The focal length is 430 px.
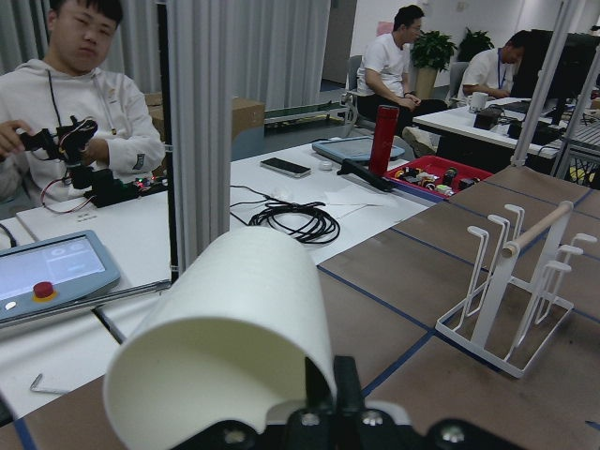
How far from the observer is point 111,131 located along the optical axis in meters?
1.313

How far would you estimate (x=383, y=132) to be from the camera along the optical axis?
1.338 metres

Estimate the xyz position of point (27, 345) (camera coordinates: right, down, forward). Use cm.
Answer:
(-41.8, 18.1, 66.0)

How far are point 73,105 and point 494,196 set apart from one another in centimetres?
119.4

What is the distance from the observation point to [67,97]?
1.217 metres

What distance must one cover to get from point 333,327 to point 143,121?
1.052 metres

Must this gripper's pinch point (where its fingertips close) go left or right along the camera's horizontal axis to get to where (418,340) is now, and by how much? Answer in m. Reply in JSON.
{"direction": "right", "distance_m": 0.157}

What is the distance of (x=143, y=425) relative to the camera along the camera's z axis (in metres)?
0.159

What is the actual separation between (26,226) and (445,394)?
0.937 m

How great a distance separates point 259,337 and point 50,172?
3.914 feet

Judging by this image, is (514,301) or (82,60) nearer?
(514,301)

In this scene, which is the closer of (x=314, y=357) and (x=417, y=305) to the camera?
(x=314, y=357)

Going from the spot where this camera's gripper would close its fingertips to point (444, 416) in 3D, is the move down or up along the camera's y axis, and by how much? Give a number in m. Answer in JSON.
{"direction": "down", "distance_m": 0.169}

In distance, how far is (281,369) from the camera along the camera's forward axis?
18.1 centimetres

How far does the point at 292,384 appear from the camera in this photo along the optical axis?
0.580 ft

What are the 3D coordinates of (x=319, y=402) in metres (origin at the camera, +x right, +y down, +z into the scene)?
(0.005, 0.050, 0.125)

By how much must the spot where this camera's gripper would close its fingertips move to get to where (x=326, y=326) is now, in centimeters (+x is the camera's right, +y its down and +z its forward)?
(-0.3, -2.0, 0.4)

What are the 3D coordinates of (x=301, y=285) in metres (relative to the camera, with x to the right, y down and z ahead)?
(0.000, 0.022, 0.166)

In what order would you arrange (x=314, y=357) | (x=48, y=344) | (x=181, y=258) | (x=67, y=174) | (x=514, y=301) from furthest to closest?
(x=67, y=174) → (x=514, y=301) → (x=48, y=344) → (x=181, y=258) → (x=314, y=357)

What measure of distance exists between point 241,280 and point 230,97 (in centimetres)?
37.0

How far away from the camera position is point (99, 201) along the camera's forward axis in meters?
1.090

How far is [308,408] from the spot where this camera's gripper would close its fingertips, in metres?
0.043

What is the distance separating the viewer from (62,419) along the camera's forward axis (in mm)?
473

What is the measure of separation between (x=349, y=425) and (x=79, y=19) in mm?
1290

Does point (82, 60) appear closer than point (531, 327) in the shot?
No

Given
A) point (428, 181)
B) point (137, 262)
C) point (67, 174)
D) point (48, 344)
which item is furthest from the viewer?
point (428, 181)

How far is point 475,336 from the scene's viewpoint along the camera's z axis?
0.610 meters
